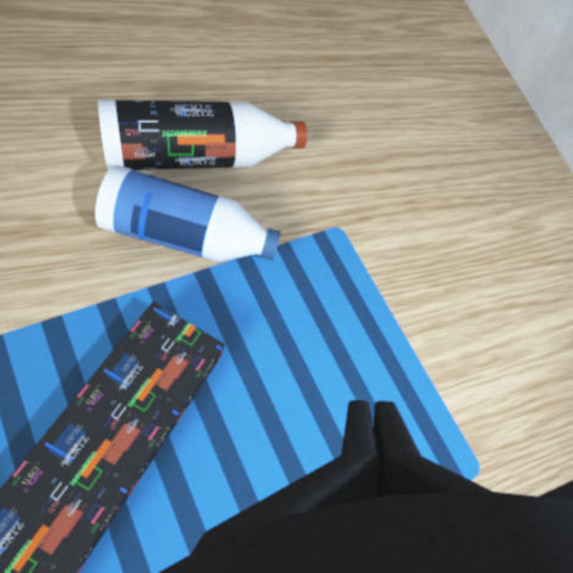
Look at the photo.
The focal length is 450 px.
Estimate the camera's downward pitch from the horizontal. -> 62°
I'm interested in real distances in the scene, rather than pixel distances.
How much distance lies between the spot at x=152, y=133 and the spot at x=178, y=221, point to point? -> 0.098 m
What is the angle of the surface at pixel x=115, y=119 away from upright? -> 75°
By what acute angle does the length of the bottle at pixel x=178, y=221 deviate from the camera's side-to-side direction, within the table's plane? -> 12°
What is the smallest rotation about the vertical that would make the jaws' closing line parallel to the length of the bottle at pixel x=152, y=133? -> 17°
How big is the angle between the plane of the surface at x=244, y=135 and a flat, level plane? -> 44°
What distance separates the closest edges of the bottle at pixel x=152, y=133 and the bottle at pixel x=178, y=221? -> 0.009 m
